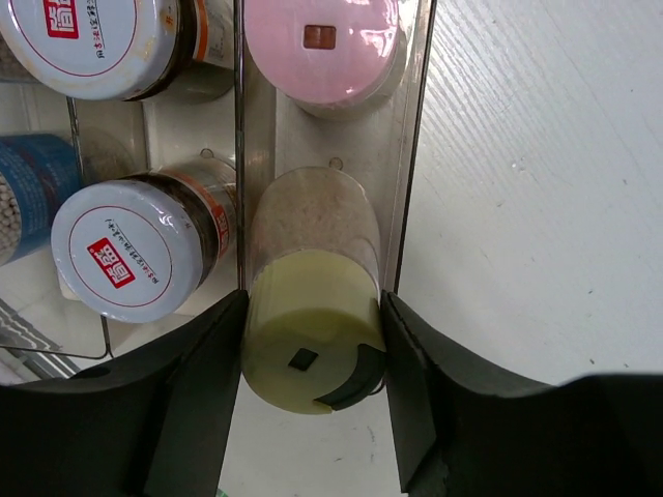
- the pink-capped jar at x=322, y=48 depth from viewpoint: 4.7 in
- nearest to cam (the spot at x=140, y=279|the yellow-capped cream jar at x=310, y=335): The yellow-capped cream jar at x=310, y=335
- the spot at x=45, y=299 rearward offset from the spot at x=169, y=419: 8.6 in
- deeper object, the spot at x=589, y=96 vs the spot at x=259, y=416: The spot at x=259, y=416
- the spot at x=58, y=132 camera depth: 8.6 in
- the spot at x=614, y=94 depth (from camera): 8.4 in
